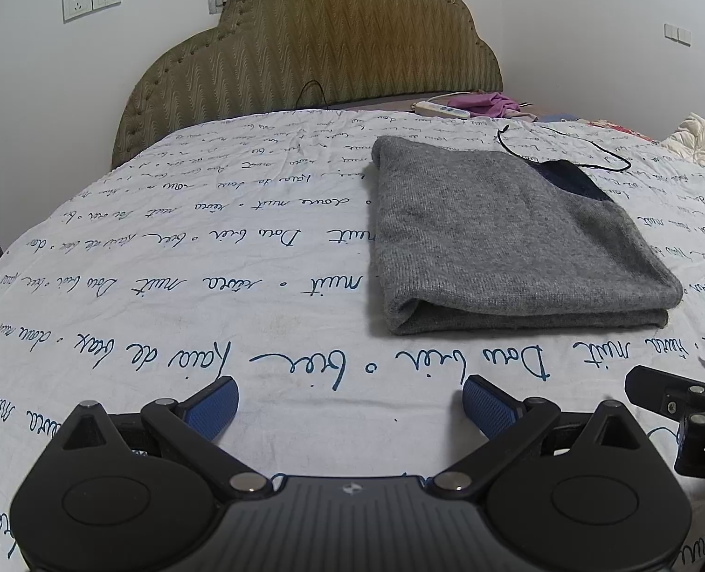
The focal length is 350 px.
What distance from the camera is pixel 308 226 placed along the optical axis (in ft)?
0.939

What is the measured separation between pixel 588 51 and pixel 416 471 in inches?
90.64

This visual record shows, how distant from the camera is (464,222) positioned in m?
0.233

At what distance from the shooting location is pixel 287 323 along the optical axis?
0.636 ft

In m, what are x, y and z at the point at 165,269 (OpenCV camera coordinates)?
(-0.145, -0.013, 0.243)

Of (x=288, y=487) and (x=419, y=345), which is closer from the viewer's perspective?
(x=288, y=487)

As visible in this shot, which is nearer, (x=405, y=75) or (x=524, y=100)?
(x=405, y=75)

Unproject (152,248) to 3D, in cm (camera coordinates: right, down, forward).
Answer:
(-17.5, -3.4, 27.0)

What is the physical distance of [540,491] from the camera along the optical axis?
0.160 ft

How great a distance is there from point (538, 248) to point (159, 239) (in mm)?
311

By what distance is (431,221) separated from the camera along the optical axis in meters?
0.237

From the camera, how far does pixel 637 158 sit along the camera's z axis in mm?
488

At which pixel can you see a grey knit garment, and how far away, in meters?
[505, 238], 0.224 meters

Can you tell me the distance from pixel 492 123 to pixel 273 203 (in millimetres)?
566

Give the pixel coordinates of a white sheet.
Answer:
[169, 275]

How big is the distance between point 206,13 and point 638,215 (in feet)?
3.792

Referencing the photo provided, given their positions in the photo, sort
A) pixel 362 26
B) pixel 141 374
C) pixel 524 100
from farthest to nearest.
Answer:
pixel 524 100 → pixel 362 26 → pixel 141 374

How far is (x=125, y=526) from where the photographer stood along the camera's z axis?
4.0cm

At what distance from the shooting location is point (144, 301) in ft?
0.696
